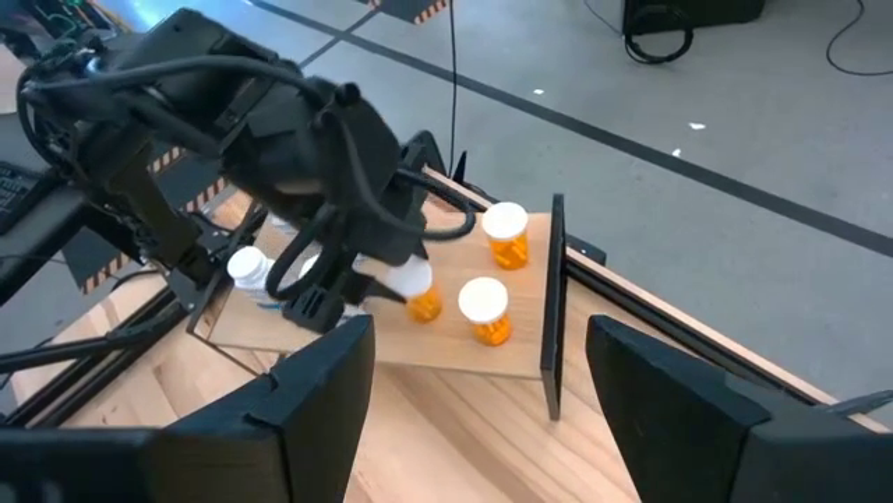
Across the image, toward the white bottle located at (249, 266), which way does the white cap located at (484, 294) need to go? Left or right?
left
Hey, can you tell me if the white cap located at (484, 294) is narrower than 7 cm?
yes
